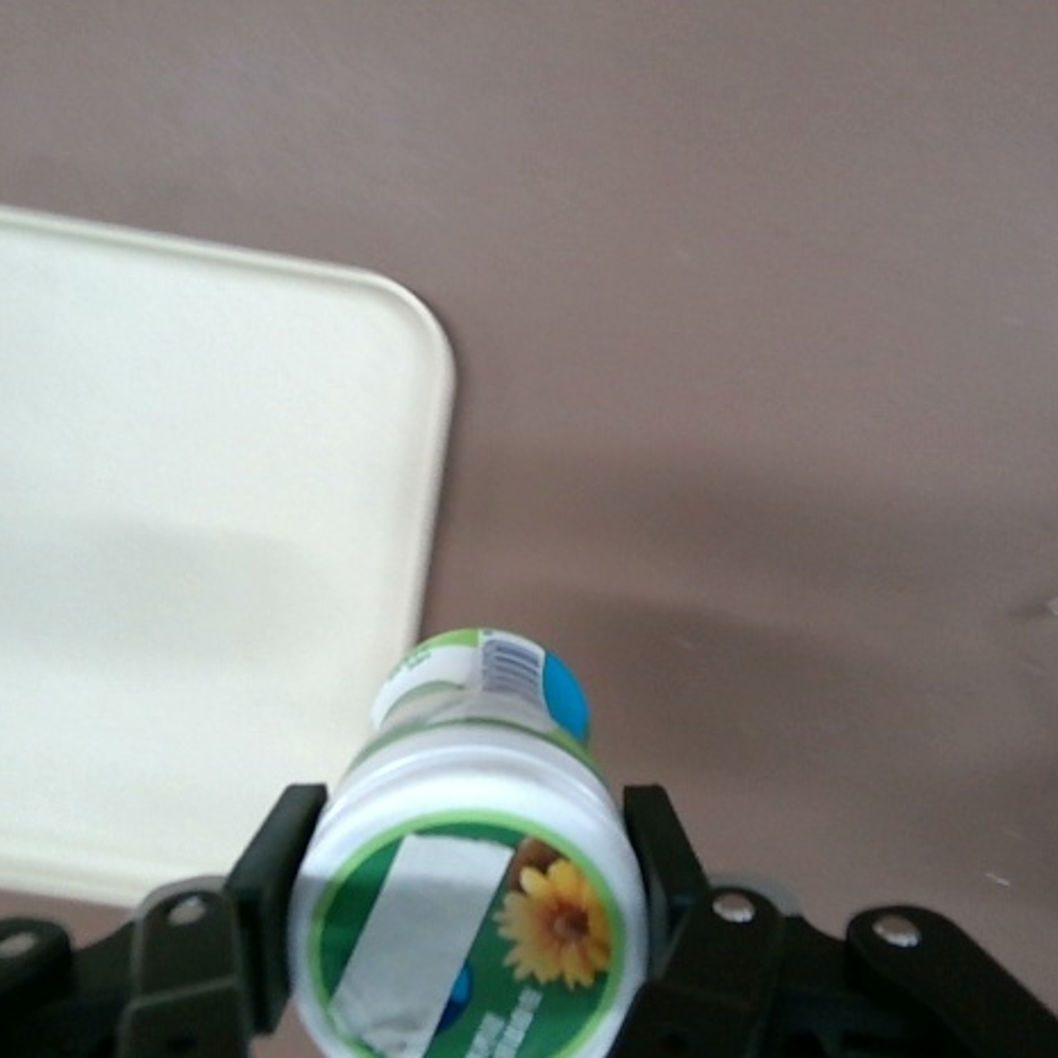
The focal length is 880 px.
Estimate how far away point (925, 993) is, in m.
0.09
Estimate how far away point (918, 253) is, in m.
0.31
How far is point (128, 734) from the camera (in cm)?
35.3
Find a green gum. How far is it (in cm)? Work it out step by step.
Pixel: (471, 886)
Edges: (309, 843), (630, 843)
Size in the image = 630 - 309 = 321 px
Actual size ≈ 4.7 cm
Depth = focal length · actual size / size in the image = 880 · 4.7 / 321 = 12.9 cm
